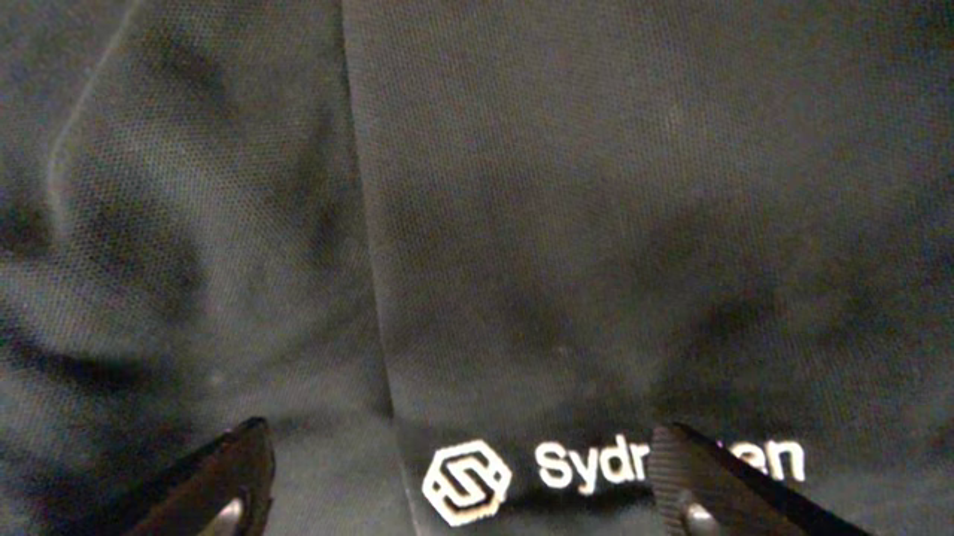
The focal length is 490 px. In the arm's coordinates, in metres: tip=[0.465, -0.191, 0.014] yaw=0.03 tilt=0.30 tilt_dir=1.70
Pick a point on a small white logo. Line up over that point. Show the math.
Small white logo: pixel (468, 475)
Spot straight below the gripper: (474, 409)
Error right in the image ≈ -0.001 m
Error up in the image ≈ -0.015 m
Image right, in the arm's axes = (cos(yaw), sin(yaw)) = (cos(0.03), sin(0.03)) = (1.000, 0.030)
Image up, in the arm's axes = (-sin(yaw), cos(yaw)) = (-0.030, 1.000)
Move = error right × image right + error up × image up = -0.001 × (1.000, 0.030) + (-0.015) × (-0.030, 1.000) = (-0.001, -0.015) m
New position = tip + move = (0.465, -0.191) + (-0.001, -0.015) = (0.464, -0.206) m
Length of the move = √((-0.001)² + (-0.015)²) = 0.015 m
Already lined up (within 0.02 m)? 0.015 < 0.02, so yes
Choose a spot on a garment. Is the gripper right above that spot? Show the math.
Garment: pixel (419, 228)
Spot straight below the gripper: (474, 409)
Error right in the image ≈ -0.013 m
Error up in the image ≈ 0.041 m
Image right, in the arm's axes = (cos(yaw), sin(yaw)) = (cos(0.03), sin(0.03)) = (1.000, 0.030)
Image up, in the arm's axes = (-sin(yaw), cos(yaw)) = (-0.030, 1.000)
Move = error right × image right + error up × image up = -0.013 × (1.000, 0.030) + 0.041 × (-0.030, 1.000) = (-0.014, 0.041) m
New position = tip + move = (0.465, -0.191) + (-0.014, 0.041) = (0.451, -0.150) m
Length of the move = √((-0.014)² + 0.041²) = 0.043 m
Lined up (within 0.02 m)? 0.043 ≥ 0.02, so no
